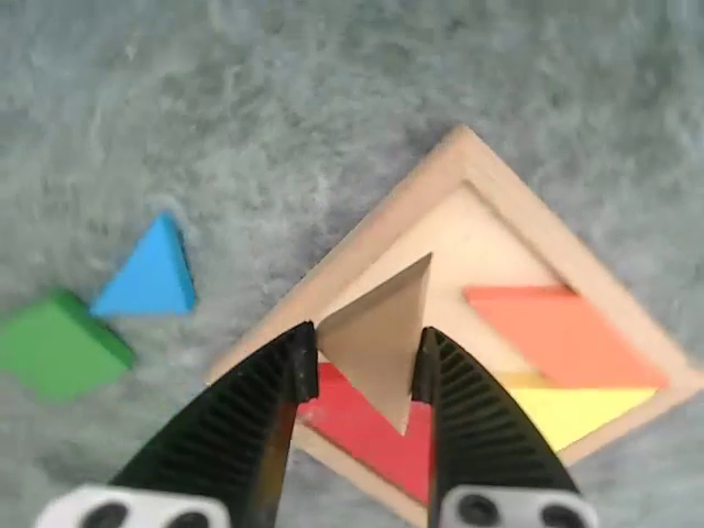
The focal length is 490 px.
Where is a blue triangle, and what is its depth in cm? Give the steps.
Location: (149, 274)
Edges: (127, 261), (192, 309)
Apparent size = √((192 - 127)² + (309 - 261)²) = 81 px
Physical size ≈ 2.4 cm
Depth = focal length · physical size / apparent size = 490 · 2.4 / 81 = 14.5 cm
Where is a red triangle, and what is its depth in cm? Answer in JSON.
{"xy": [369, 433], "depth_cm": 18.1}
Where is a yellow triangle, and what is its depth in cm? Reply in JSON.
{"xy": [573, 413], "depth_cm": 17.5}
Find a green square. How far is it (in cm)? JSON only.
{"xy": [54, 345], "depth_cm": 16.4}
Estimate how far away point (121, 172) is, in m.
0.14
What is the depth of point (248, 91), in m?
0.13
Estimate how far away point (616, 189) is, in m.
0.15
